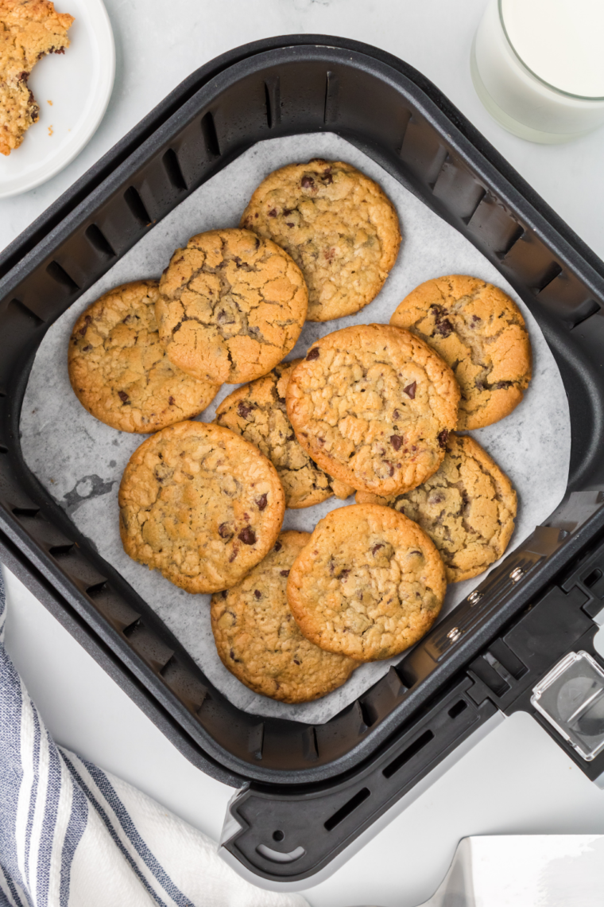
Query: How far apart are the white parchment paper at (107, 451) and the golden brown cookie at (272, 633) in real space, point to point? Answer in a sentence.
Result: distance from the white parchment paper at (107, 451) to the golden brown cookie at (272, 633) is roughly 10.8 centimeters
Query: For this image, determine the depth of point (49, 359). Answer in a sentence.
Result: The distance from the camera to point (49, 359) is 40.7 centimeters.
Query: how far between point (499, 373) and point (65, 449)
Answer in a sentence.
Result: The distance of point (499, 373) from point (65, 449) is about 19.2 centimeters.
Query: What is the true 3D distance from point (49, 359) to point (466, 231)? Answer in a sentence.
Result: The real-world distance between point (49, 359) and point (466, 231) is approximately 18.9 centimeters.
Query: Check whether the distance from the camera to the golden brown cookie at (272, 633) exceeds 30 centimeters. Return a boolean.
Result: True
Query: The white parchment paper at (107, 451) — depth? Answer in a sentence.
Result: The camera sees the white parchment paper at (107, 451) at a depth of 41.5 centimeters.
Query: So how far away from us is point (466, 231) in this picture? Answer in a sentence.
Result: The z-distance from the camera to point (466, 231) is 40.9 centimeters.
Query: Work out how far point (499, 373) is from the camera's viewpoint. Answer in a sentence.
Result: Judging by eye, point (499, 373) is 40.4 centimeters from the camera.
